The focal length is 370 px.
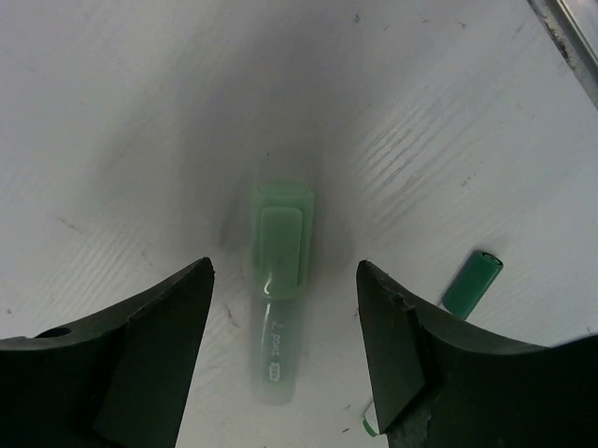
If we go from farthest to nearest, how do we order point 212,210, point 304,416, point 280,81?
point 304,416 → point 212,210 → point 280,81

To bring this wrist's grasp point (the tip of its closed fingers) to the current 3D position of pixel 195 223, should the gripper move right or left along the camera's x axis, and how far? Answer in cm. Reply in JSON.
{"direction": "left", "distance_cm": 3.6}

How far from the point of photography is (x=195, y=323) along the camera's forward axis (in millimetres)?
130

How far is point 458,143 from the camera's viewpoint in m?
0.138

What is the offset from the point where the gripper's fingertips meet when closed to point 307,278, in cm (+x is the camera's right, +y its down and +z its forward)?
(1.0, 0.5, 1.5)

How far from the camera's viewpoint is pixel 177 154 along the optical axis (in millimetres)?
137

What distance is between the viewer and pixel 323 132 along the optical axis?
0.442 feet

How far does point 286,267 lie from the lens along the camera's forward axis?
14.5 centimetres

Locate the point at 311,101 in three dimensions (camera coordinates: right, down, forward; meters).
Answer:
(0.004, -0.045, 0.129)

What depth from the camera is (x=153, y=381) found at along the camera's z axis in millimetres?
92

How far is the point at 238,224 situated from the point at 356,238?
0.164 feet

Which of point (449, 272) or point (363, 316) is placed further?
point (449, 272)

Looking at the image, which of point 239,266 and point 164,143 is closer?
point 164,143

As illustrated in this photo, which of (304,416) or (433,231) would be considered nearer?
(433,231)

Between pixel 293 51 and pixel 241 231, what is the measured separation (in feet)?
0.234

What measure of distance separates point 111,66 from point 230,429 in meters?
0.199

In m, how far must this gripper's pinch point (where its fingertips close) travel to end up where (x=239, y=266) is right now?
0.023

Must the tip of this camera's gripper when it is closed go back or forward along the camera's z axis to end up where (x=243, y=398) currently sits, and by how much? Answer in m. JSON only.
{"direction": "forward", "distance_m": 0.052}

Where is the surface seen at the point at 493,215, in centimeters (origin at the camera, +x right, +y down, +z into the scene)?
(8.2, -0.6, 15.3)

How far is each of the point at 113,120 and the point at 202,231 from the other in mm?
53

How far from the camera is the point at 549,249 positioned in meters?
0.161

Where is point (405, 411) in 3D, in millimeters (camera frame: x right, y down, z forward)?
(25, 43, 85)

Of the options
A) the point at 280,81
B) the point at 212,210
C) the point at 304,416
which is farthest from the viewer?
the point at 304,416

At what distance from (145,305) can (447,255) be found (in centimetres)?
12.5

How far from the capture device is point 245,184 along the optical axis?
0.143m

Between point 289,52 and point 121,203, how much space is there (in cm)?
8.7

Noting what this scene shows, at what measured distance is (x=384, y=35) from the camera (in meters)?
0.120
